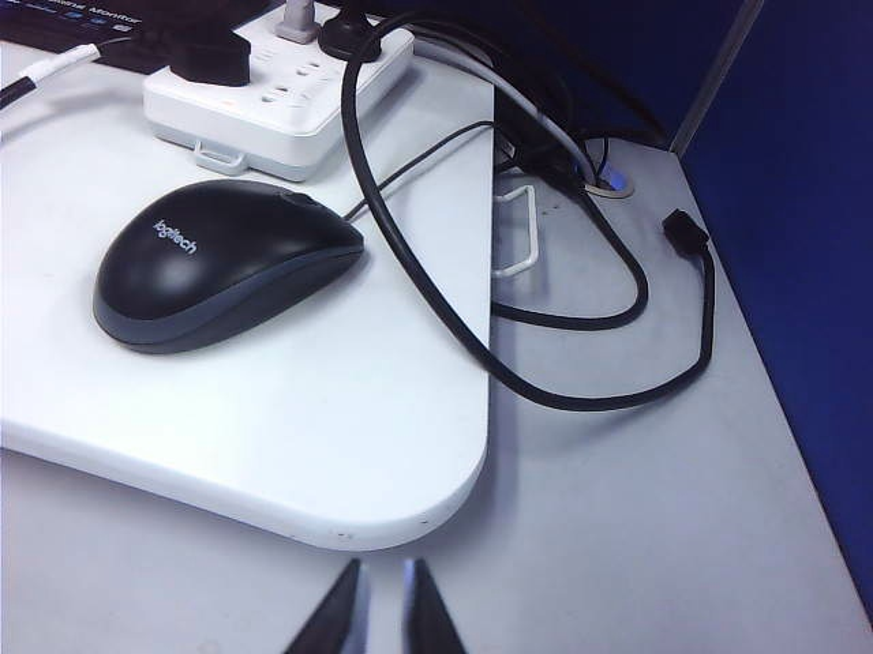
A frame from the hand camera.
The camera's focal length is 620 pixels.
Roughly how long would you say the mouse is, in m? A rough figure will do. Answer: 0.09
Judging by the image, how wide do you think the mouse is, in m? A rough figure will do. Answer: 0.06
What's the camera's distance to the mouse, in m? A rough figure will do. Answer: 0.22
